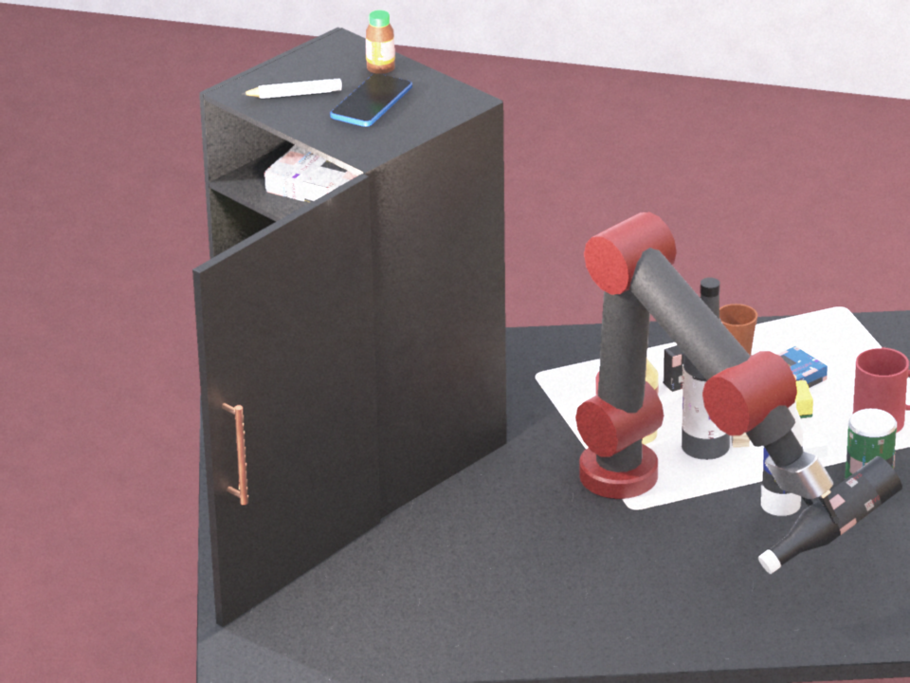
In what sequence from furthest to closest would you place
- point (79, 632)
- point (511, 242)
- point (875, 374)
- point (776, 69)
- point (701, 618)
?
1. point (776, 69)
2. point (511, 242)
3. point (79, 632)
4. point (875, 374)
5. point (701, 618)

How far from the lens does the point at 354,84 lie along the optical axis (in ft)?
16.82

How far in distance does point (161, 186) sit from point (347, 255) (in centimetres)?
265.3

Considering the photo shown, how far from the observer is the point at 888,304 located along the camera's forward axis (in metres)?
7.07

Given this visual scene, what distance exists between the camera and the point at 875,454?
5233mm

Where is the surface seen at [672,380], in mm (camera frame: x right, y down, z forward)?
(348, 63, 5504)

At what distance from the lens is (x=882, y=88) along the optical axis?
25.602ft

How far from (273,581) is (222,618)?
108 millimetres

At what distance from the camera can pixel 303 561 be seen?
201.07 inches

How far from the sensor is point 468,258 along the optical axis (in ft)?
16.91

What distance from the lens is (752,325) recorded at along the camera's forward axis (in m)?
5.51

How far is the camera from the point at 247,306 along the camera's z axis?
4.79 metres

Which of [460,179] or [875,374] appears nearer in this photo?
[460,179]

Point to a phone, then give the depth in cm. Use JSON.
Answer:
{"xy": [371, 100], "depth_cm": 506.9}

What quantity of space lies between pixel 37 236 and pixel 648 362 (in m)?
2.35

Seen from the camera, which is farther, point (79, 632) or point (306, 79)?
point (79, 632)

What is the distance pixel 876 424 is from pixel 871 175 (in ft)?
7.69

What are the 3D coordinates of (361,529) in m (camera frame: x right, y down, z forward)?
(-0.141, 0.284, 5.193)

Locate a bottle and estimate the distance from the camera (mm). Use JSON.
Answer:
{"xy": [845, 506], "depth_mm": 4952}
